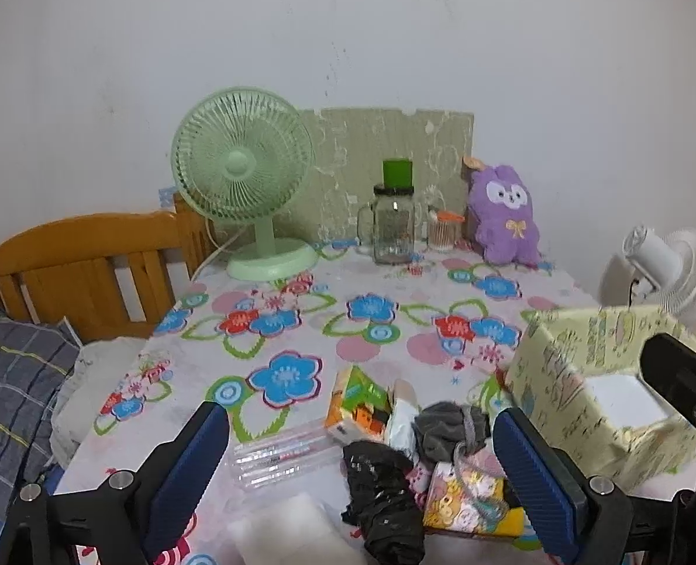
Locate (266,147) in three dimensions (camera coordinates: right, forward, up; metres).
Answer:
(-0.115, 0.476, 0.192)

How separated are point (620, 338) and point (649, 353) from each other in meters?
0.280

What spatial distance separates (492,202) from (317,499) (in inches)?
23.34

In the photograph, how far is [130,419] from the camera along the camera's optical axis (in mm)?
313

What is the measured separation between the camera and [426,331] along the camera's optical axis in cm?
44.9

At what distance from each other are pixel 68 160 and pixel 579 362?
3.483ft

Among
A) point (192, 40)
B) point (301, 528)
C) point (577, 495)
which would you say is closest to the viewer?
point (577, 495)

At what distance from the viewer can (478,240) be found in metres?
0.663

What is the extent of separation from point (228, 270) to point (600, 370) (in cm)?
59.8

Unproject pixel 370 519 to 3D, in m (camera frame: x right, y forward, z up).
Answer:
(0.014, 0.202, -0.157)

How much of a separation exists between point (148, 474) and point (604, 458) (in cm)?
24.8

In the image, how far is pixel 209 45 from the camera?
578 mm

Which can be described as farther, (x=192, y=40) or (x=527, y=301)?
(x=192, y=40)

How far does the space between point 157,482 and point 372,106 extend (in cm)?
71.5

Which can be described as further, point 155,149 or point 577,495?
point 155,149

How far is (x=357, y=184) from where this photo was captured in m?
0.723

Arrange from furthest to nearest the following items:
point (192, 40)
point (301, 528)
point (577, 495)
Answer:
point (192, 40)
point (301, 528)
point (577, 495)

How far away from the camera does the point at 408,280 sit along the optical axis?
0.587 meters

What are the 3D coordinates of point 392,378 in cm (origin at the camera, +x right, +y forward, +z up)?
(4.8, 37.2, -10.2)

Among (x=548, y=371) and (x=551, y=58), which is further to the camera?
(x=551, y=58)

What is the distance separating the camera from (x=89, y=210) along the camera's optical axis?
2.326ft

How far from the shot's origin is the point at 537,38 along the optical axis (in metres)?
0.568

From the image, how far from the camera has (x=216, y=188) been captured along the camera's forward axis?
0.492 metres
